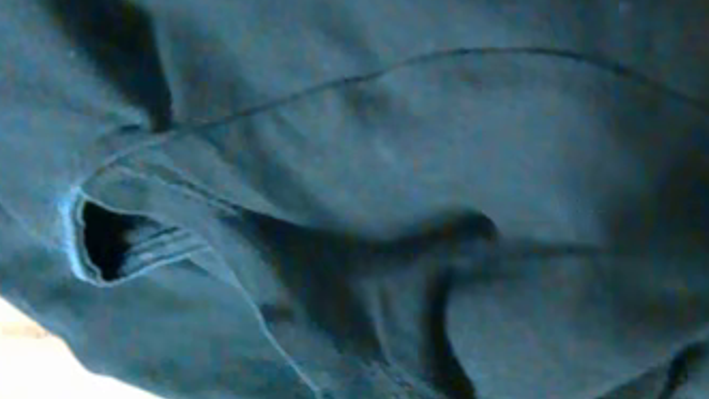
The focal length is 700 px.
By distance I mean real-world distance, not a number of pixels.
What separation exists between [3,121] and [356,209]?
3.91 inches

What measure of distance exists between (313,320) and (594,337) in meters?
0.062

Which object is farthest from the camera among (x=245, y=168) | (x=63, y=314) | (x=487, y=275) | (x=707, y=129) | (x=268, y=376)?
(x=63, y=314)

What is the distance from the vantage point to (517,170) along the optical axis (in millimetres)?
133

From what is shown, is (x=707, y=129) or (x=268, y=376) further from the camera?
(x=268, y=376)

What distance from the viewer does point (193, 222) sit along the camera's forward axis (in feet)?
0.570

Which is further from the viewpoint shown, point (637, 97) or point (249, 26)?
point (249, 26)

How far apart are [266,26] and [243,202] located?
4.0cm

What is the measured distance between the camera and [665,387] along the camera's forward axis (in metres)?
0.141

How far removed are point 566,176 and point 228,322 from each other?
11.9 cm

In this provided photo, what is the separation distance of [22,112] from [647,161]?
152 mm

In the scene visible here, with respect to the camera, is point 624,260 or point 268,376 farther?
point 268,376

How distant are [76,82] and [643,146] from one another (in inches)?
5.12

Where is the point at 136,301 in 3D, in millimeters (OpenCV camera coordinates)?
(-64, 31, 223)

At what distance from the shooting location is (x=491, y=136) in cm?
13.3

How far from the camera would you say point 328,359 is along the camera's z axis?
0.513 feet

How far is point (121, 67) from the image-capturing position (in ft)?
0.566

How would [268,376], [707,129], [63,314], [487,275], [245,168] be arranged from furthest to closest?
[63,314] → [268,376] → [245,168] → [487,275] → [707,129]

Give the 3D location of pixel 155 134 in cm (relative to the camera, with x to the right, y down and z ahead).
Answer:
(-4.5, -1.5, 17.1)

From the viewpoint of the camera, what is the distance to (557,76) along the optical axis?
0.124 meters

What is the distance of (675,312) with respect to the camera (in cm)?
12.1

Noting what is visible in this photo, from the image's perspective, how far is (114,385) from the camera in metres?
0.271

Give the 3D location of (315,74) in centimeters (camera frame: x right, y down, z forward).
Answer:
(-0.7, -2.6, 15.1)
